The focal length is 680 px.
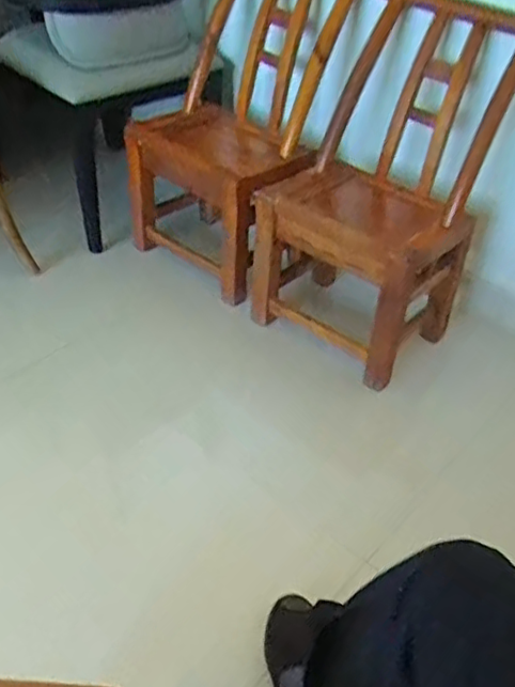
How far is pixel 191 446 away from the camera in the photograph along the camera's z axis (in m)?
1.963

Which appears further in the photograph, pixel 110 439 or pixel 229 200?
pixel 110 439

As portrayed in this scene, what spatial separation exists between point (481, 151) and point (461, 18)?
225 millimetres

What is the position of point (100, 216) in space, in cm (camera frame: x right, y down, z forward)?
(-38.0, -30.7, 171.0)

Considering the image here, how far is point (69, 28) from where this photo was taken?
1.521m

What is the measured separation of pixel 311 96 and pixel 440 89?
0.306 metres

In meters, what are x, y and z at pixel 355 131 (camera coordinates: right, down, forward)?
(0.214, -0.458, 1.505)

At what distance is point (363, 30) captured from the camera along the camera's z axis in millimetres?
1404

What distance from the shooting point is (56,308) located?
182.0 centimetres

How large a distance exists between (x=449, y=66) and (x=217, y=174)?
48.7 centimetres

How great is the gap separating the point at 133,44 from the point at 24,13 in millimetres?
229

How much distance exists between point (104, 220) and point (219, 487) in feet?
2.621

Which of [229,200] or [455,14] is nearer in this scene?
[455,14]

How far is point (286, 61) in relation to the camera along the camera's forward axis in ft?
5.007

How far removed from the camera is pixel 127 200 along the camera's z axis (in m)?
1.701

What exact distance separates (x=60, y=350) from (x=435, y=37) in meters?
1.192

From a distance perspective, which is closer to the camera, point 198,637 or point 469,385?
point 469,385

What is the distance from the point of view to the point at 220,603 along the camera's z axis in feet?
6.180

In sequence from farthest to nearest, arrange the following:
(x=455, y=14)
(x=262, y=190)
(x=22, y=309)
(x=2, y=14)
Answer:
1. (x=22, y=309)
2. (x=2, y=14)
3. (x=262, y=190)
4. (x=455, y=14)

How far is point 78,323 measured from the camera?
6.050 ft

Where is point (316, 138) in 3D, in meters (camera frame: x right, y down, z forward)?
(0.134, -0.453, 1.540)

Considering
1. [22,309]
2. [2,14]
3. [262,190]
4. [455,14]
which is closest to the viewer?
[455,14]

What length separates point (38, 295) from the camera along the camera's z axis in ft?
5.909
